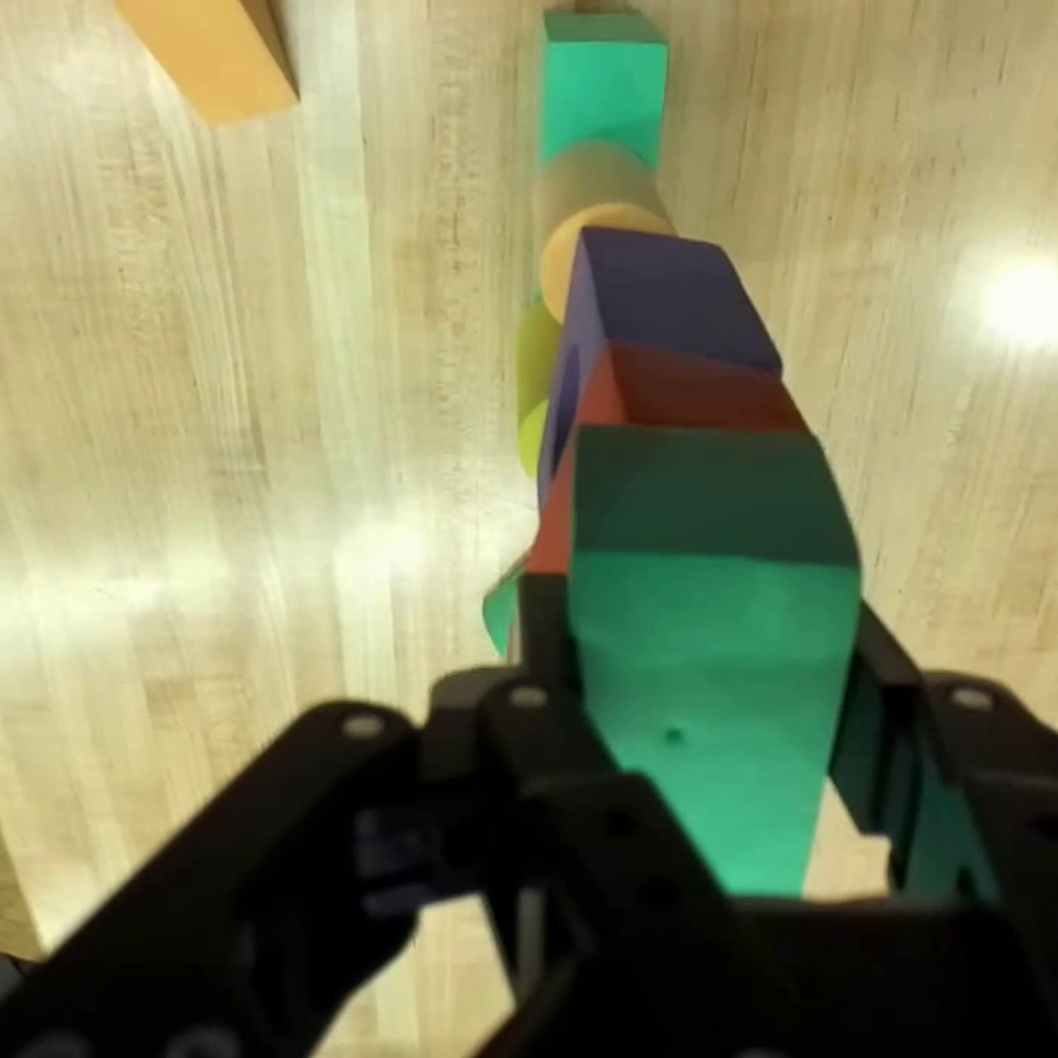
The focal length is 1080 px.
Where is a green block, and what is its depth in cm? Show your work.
Pixel: (603, 68)
Endpoints: (542, 86), (664, 89)
Span in the image = √((664 - 542)² + (89 - 86)²) = 122 px
Physical span ≈ 3.7 cm
Depth = focal length · physical span / span in the image = 1080 · 3.7 / 122 = 32.8 cm
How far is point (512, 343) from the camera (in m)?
0.457
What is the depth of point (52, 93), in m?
0.407
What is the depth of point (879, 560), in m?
0.515
